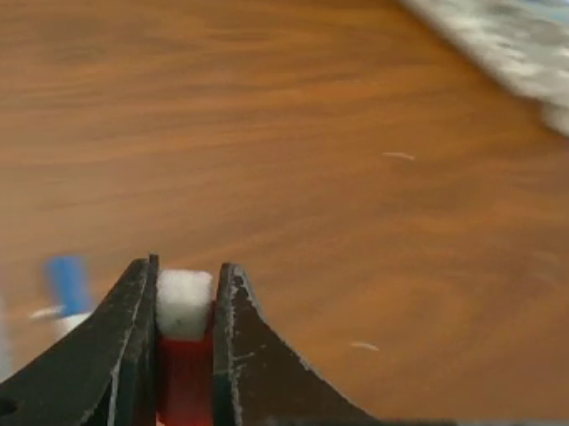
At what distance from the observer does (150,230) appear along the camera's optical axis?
0.363m

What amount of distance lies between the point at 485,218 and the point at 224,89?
0.824 ft

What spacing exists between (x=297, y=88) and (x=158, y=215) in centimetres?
13.7

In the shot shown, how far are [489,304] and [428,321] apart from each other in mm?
68

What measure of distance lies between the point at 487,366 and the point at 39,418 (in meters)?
0.492

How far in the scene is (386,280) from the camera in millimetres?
464

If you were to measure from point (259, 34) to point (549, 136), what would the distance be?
31.5 centimetres

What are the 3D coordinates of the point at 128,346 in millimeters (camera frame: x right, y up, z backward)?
(-22, -19, -93)

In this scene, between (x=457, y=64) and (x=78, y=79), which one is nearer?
(x=78, y=79)

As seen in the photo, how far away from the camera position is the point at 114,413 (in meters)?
0.075

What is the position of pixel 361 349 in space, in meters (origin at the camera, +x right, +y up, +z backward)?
(0.050, -0.089, -0.442)

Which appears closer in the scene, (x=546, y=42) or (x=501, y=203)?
(x=546, y=42)

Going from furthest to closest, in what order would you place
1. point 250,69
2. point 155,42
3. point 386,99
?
point 386,99 > point 250,69 > point 155,42

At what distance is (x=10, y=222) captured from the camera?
31.8 centimetres

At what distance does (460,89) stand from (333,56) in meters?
0.134

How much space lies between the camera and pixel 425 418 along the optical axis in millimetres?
465

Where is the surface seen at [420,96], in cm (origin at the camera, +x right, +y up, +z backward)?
(10.4, 9.0, -51.0)

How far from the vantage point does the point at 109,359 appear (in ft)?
0.290

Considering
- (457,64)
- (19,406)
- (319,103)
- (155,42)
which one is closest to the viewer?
(19,406)

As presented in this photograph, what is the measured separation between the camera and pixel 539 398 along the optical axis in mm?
547

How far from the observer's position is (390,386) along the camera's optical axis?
45.3 centimetres

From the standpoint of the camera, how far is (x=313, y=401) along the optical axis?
0.253 ft

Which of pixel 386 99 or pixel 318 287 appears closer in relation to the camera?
pixel 318 287
